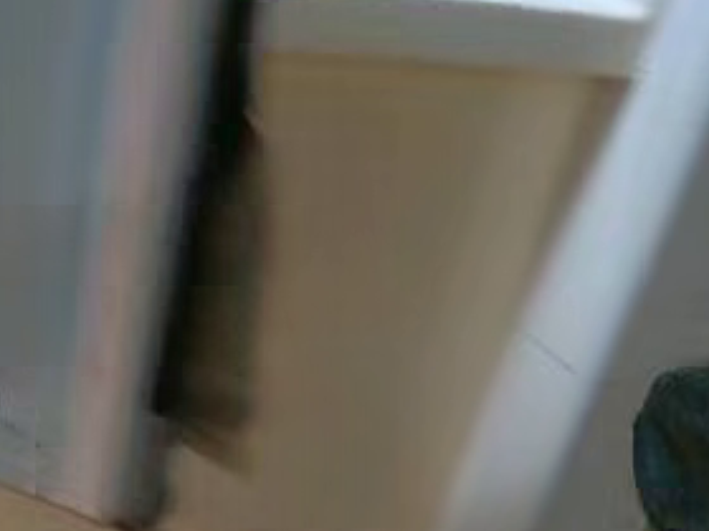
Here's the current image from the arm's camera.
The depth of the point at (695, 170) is 648 mm.
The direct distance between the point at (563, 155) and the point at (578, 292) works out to 93 mm.
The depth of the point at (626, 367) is 715 mm.
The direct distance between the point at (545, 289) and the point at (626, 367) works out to 76 mm.
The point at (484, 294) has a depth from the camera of 723 mm.
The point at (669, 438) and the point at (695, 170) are 583 mm apart.
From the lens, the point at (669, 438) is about 98 mm away.
